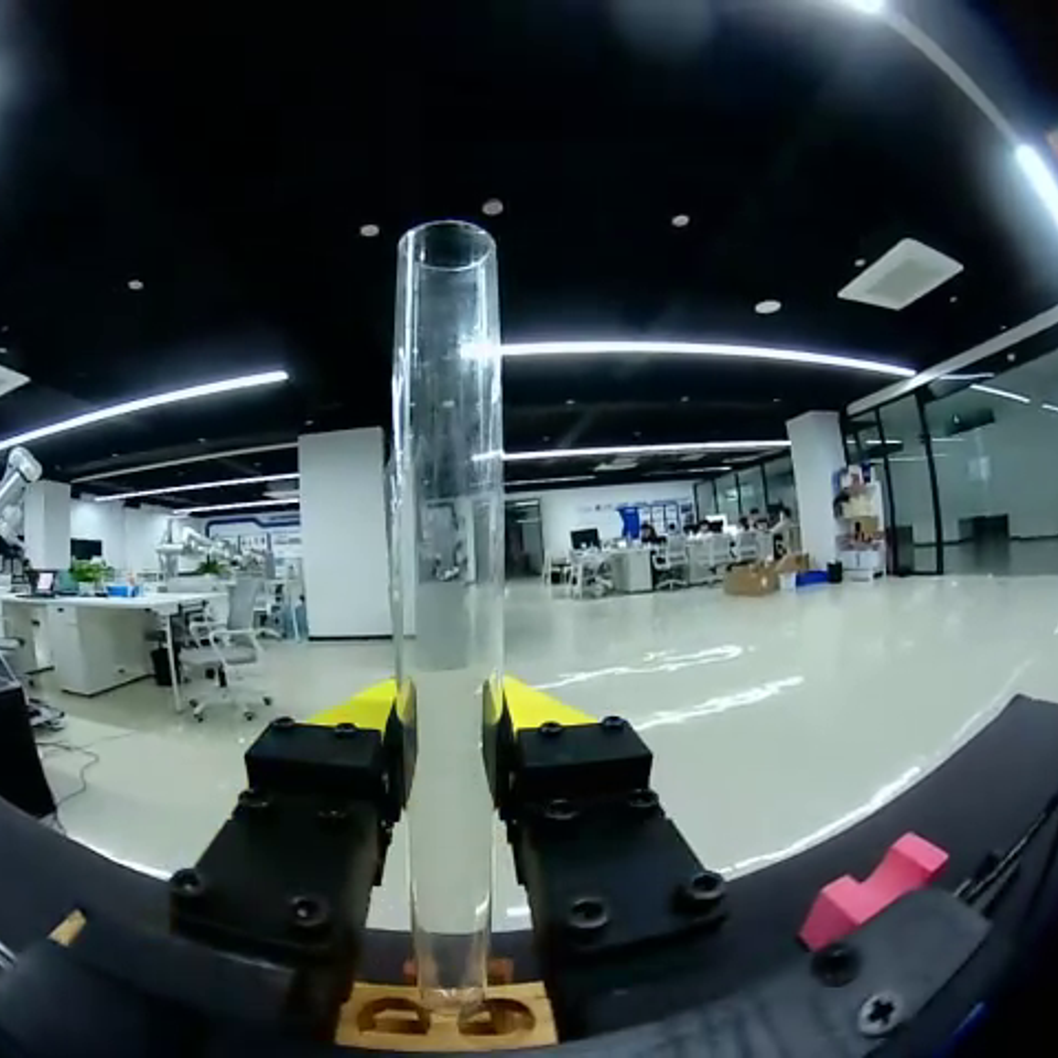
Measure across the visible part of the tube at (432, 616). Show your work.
Actual size ~ 2.3 cm
Edges: (395, 616), (501, 616)
Size in pixels = 501 - 395 = 106 px
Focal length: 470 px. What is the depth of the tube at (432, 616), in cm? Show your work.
Depth = focal length * actual size / size in pixels = 470 * 2.3 / 106 = 10.2 cm
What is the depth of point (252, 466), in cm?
555.1
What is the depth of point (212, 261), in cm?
228.2
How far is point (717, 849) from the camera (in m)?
1.032
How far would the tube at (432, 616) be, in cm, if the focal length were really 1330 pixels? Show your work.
Depth = focal length * actual size / size in pixels = 1330 * 2.3 / 106 = 28.9 cm
